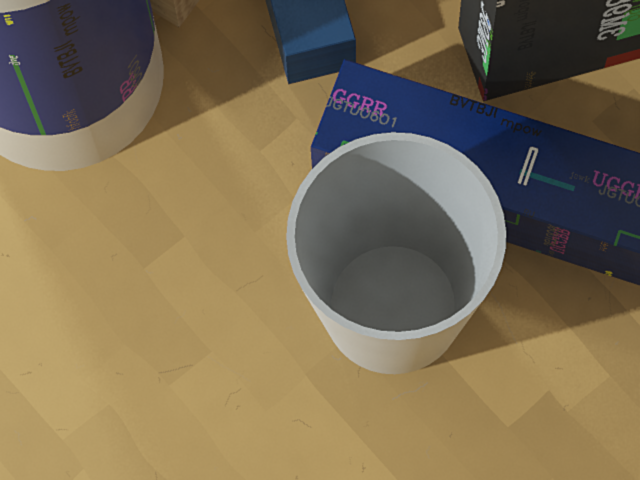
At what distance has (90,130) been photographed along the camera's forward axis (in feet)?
2.709

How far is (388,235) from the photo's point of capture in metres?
0.831

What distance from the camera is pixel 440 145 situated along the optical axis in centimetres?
75.9

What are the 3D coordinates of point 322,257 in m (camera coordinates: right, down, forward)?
(0.001, 0.007, 0.804)

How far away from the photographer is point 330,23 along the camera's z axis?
844 mm

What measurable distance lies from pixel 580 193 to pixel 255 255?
0.450ft

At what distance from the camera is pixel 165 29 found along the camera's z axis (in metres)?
0.878

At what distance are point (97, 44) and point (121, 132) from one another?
8.7cm

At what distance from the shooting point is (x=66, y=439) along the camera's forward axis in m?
0.820

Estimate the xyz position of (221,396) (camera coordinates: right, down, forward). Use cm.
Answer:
(-4.0, 6.3, 82.5)

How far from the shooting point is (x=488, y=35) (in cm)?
80.8

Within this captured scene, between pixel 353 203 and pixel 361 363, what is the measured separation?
0.067 meters

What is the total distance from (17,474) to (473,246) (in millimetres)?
205

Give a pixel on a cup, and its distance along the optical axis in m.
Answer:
[395,247], 0.839 m

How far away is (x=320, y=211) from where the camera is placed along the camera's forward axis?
0.779 m
